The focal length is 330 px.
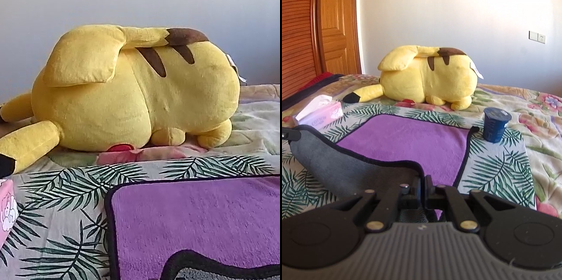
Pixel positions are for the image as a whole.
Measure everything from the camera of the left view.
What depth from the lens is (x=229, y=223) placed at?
0.34 meters

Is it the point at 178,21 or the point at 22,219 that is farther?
the point at 178,21

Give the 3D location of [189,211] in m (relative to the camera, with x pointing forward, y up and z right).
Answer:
(0.368, -0.082, 0.058)

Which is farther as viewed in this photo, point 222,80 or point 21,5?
point 21,5

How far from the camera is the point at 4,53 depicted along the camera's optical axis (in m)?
1.48

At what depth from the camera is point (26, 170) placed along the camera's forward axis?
49.1cm

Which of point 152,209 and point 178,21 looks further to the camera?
point 178,21

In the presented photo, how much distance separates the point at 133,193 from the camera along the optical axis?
15.96 inches

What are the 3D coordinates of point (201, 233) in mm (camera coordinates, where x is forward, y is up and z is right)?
(330, -98, 65)

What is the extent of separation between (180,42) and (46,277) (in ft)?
1.53

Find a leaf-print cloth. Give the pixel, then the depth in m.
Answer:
(61, 258), 0.302 m

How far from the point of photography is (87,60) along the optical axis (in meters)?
0.51

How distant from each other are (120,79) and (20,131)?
185 millimetres

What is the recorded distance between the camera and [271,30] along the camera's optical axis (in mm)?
1585

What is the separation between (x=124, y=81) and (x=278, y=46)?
4.523ft

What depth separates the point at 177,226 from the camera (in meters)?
0.34

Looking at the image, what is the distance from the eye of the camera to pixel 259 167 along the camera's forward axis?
1.583 feet

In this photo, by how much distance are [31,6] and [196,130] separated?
3.917 feet
